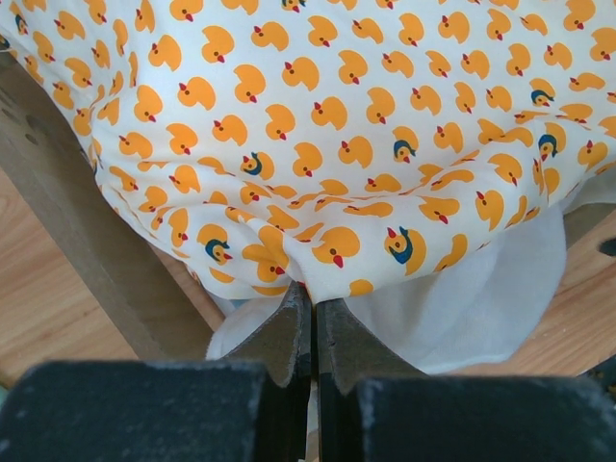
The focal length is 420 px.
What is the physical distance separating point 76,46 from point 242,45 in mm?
95

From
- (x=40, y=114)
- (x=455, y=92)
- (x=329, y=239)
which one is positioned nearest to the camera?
(x=329, y=239)

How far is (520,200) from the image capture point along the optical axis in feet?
0.521

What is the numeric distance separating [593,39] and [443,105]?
96 millimetres

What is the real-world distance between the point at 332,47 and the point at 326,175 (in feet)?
0.197

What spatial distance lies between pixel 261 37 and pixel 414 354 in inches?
6.22

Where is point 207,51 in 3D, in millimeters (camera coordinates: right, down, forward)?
(-44, -80, 185)

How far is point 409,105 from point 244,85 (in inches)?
3.10

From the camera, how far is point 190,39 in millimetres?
184

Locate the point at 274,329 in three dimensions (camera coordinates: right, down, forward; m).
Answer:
(-0.007, 0.022, 0.093)

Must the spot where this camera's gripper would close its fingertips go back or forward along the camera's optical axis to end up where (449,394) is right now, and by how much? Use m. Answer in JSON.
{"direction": "back", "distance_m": 0.116}

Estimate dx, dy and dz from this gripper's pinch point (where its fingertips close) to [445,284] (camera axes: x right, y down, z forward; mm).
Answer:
(54, 3, 21)

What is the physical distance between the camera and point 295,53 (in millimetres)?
193

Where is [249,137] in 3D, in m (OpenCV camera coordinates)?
(-0.027, -0.043, 0.192)

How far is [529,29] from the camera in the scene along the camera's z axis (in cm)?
22.0

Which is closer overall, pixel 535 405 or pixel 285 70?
pixel 535 405

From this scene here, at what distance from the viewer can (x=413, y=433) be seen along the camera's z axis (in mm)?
31

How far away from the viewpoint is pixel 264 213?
0.525 feet

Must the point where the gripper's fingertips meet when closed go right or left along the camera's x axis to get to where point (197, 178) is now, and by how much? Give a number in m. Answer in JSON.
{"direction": "left", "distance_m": 0.049}

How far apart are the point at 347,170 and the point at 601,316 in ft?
1.001

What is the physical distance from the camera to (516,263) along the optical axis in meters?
0.204

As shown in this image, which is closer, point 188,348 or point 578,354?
point 188,348

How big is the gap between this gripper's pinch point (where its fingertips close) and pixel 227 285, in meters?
0.035

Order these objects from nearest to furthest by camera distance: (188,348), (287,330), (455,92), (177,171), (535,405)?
(535,405) < (287,330) < (177,171) < (455,92) < (188,348)

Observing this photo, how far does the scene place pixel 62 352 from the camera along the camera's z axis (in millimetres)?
361

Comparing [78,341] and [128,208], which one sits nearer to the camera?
[128,208]

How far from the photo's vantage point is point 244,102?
0.625ft
